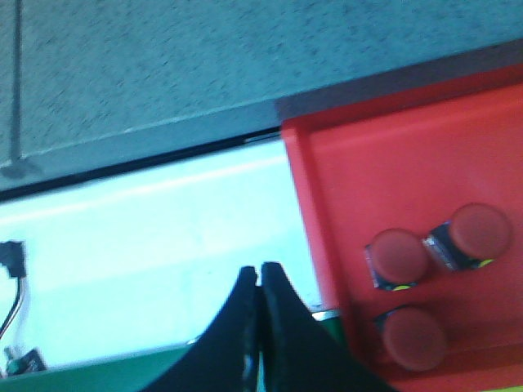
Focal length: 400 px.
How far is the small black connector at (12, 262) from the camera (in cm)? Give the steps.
Physical span ≈ 3.5 cm
Opposite edges: (11, 241), (13, 277)
Span in the image = √((13 - 11)² + (277 - 241)²) = 36 px
Distance from the camera = focal length × physical span / span in the image = 400 × 3.5 / 36 = 38.9 cm
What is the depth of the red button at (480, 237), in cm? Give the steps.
Physical span ≈ 3.7 cm
Opposite edges: (480, 203), (480, 259)
Span in the image = 259 - 203 = 56 px
Distance from the camera = focal length × physical span / span in the image = 400 × 3.7 / 56 = 26.4 cm
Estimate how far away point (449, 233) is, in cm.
27.8
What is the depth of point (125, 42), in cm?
34.7
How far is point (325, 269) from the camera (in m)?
0.325
